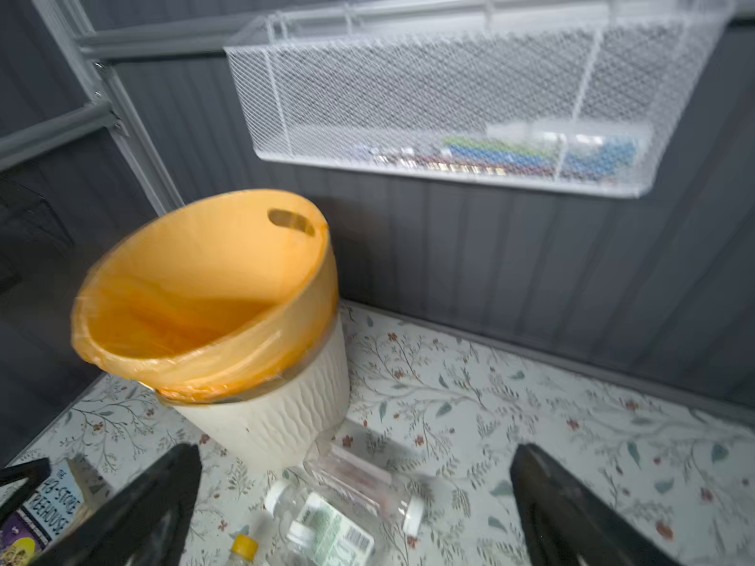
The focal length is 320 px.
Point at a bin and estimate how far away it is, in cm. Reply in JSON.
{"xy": [203, 312], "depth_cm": 46.3}
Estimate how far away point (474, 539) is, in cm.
38.7
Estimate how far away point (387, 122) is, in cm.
32.4
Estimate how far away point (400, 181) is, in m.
0.474
